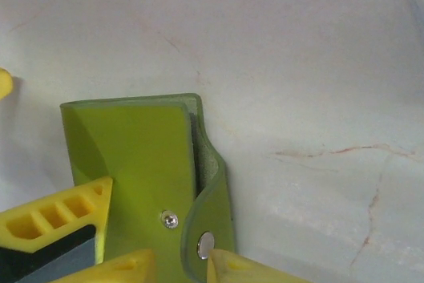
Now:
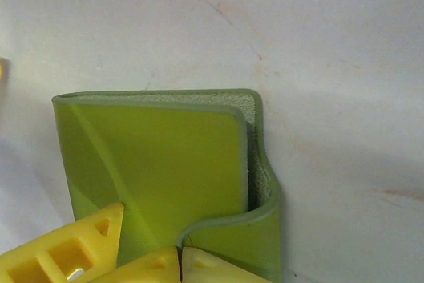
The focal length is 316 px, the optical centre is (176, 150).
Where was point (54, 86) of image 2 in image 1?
[59, 97]
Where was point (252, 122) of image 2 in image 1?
[196, 114]
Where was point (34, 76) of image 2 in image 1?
[42, 90]
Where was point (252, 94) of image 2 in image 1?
[195, 96]
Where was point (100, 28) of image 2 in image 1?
[94, 54]
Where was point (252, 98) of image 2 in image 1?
[194, 98]
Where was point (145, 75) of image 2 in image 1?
[126, 87]
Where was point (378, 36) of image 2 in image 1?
[261, 59]
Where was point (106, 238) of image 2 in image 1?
[101, 196]
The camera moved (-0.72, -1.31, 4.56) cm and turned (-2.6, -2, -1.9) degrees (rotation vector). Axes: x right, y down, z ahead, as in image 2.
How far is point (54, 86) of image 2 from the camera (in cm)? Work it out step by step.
In image 1: (59, 97)
Lens distortion: small
Without the rotation = (59, 97) rotated by (2.6, 2, 1.9) degrees = (72, 79)
Parallax in x = 72 - 54 = 18 px
Pixels from centre = 72 - 176 = -104 px
Depth = (focal length * move right - pixels from centre * move ahead) / parallax = (316 * (-0.72) - (-104) * 4.56) / 18 = (-227.52 - (-474.24)) / 18 = 246.72 / 18 = 13.7 cm
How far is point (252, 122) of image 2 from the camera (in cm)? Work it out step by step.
In image 1: (196, 114)
Lens distortion: small
Without the rotation = (196, 114) rotated by (2.6, 2, 1.9) degrees = (209, 100)
Parallax in x = 209 - 252 = -43 px
Pixels from centre = 209 - 176 = 33 px
Depth = (focal length * move right - pixels from centre * move ahead) / parallax = (316 * (-0.72) - 33 * 4.56) / (-43) = (-227.52 - 150.48) / (-43) = -378 / (-43) = 8.8 cm
